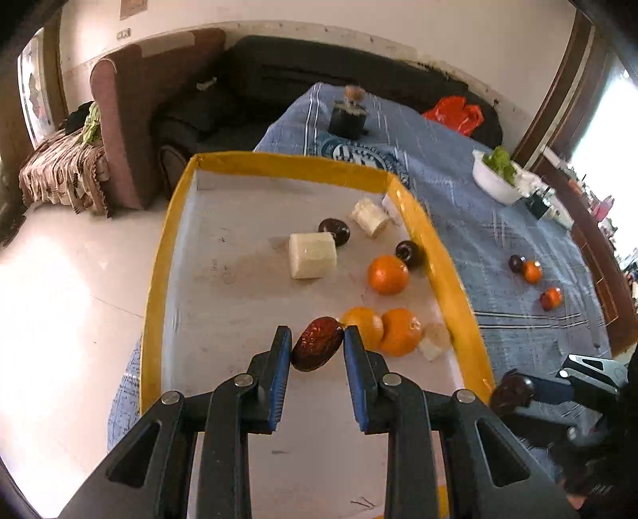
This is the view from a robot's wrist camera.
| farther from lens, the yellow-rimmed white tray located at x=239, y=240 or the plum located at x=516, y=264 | The plum. |
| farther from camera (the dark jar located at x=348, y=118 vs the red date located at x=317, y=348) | The dark jar. |
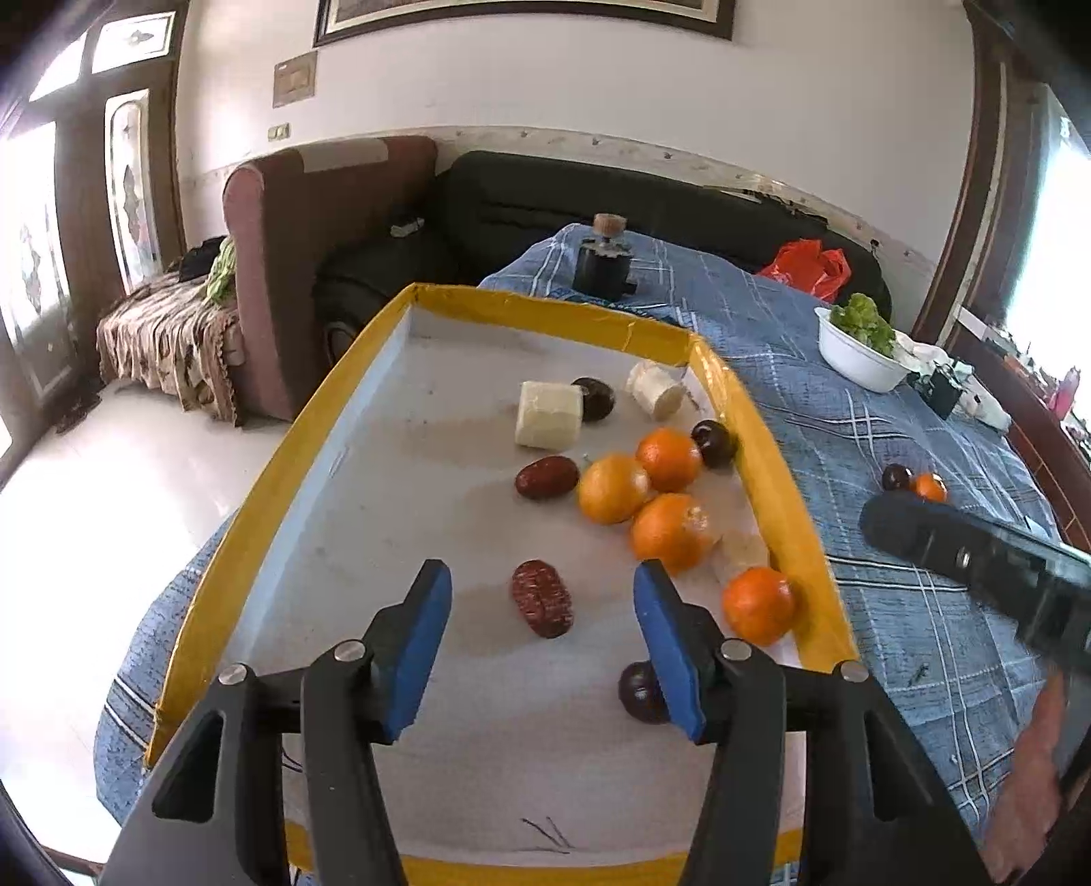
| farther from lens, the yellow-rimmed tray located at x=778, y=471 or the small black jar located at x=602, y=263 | The small black jar. |
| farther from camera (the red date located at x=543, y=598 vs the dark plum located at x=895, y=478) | The dark plum. |
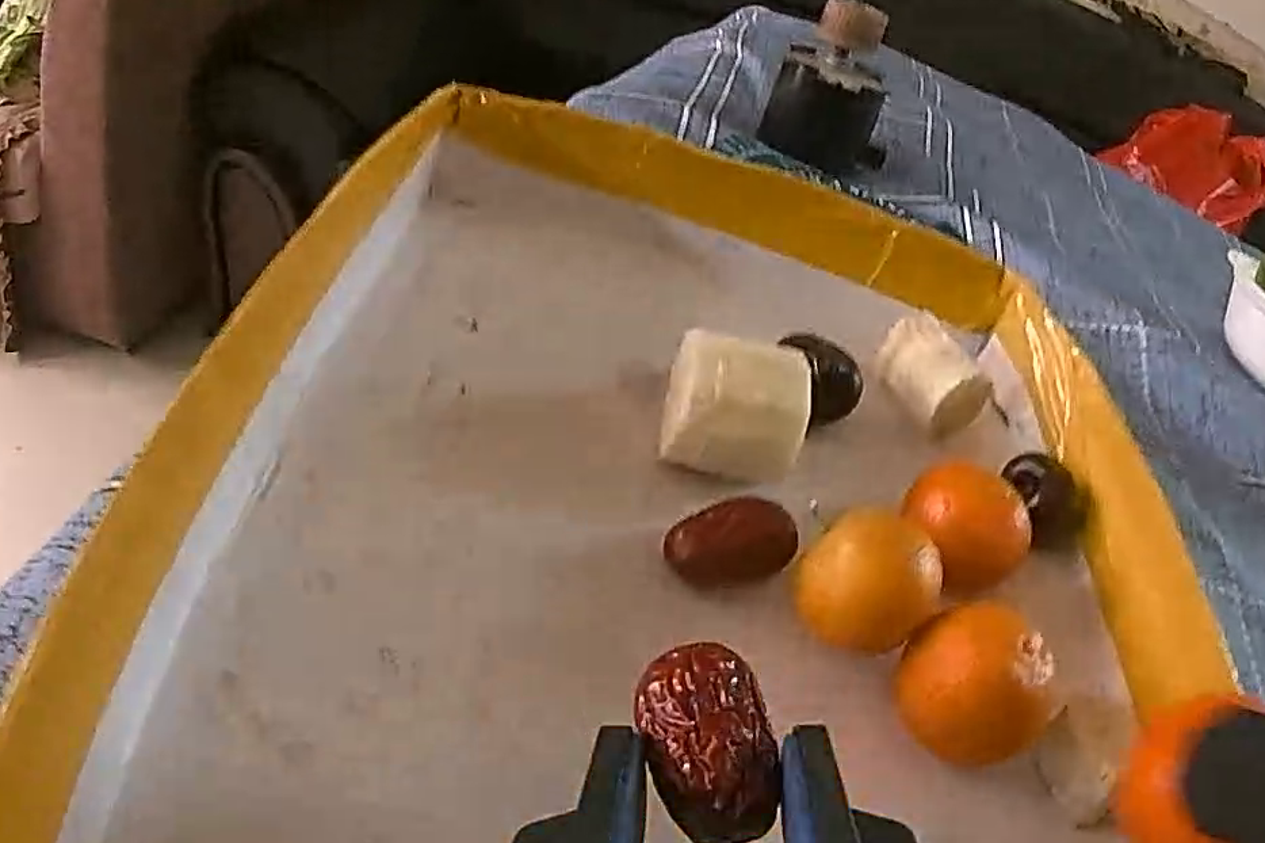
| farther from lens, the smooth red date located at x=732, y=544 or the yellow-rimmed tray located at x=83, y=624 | The smooth red date. |
